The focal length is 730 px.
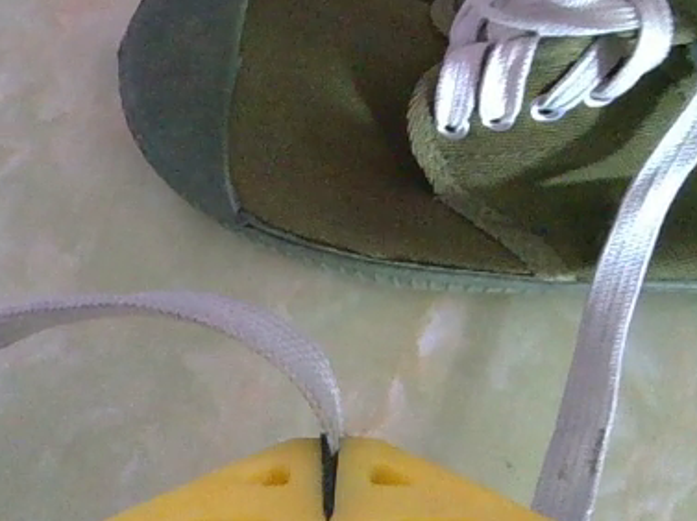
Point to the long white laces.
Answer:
(618,300)

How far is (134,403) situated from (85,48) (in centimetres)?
12.6

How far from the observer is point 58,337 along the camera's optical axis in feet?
0.711

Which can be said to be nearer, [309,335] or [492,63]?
[492,63]

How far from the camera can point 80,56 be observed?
9.75 inches

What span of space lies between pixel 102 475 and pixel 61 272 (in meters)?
0.063

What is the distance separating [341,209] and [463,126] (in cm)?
3.8

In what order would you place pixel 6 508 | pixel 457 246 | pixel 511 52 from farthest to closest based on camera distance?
pixel 6 508 → pixel 457 246 → pixel 511 52

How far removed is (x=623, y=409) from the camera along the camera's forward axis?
0.202 m

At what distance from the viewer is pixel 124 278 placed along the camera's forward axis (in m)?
0.221

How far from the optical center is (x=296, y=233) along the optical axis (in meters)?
0.189

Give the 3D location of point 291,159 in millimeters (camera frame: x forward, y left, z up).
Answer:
(191, 15, 27)

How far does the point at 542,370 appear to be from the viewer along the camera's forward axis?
0.675 ft

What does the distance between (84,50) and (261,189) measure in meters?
0.107

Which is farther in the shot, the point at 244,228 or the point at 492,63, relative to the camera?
the point at 244,228

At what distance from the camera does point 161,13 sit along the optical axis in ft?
0.675

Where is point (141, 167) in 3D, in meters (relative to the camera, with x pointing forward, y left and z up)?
(0.233, 0.068, 0.030)

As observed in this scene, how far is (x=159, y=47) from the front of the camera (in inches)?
7.94
